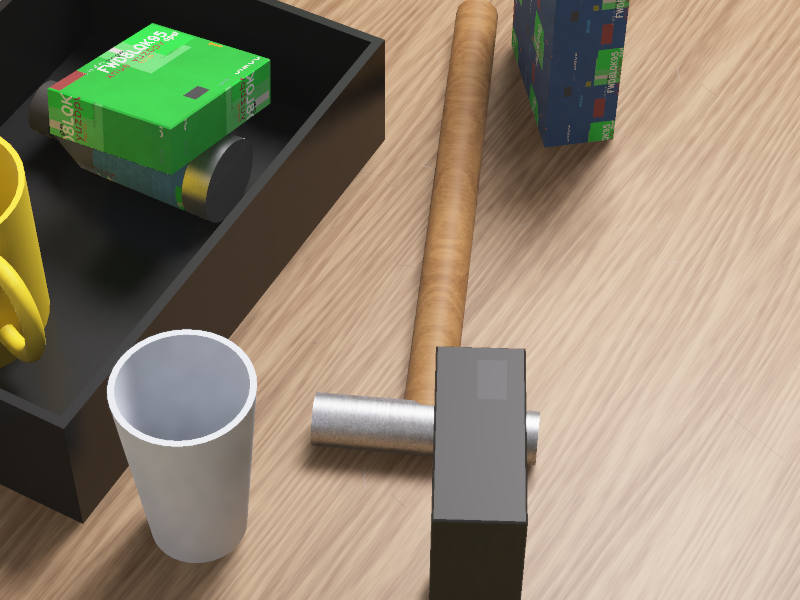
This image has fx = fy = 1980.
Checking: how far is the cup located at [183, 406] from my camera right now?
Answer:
923 millimeters
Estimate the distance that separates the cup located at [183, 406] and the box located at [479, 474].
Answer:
207 millimeters
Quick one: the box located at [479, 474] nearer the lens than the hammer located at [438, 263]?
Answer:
yes
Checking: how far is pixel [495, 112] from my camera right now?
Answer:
1139 millimeters
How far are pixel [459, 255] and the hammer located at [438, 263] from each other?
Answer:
13 millimeters
